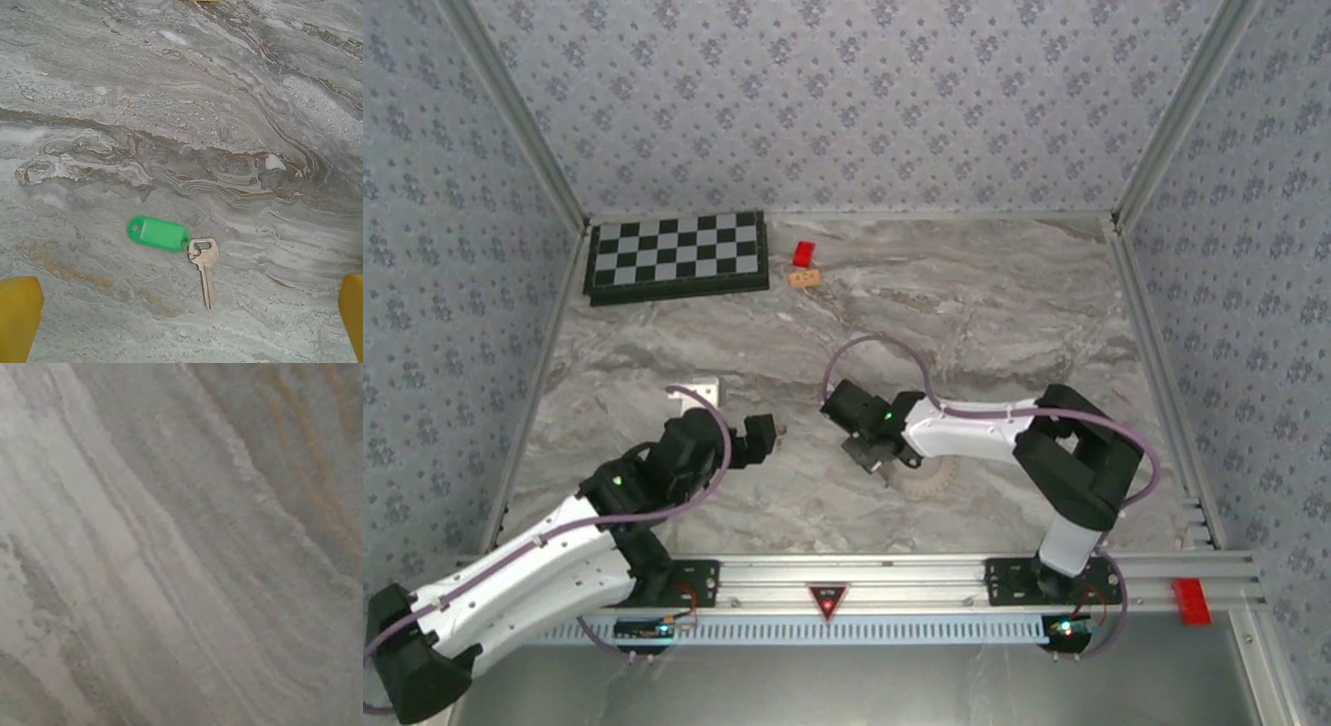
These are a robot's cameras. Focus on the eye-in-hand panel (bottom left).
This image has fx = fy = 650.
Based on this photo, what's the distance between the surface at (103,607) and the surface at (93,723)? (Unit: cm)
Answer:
Straight line: 1.8cm.
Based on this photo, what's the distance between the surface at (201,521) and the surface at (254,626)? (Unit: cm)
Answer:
Straight line: 1.9cm.
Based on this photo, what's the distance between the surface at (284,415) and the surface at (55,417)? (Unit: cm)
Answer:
Straight line: 3.6cm.
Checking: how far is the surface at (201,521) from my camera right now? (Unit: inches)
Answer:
4.0in or so.
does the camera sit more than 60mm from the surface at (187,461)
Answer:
Yes
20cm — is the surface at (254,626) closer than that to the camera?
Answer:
Yes
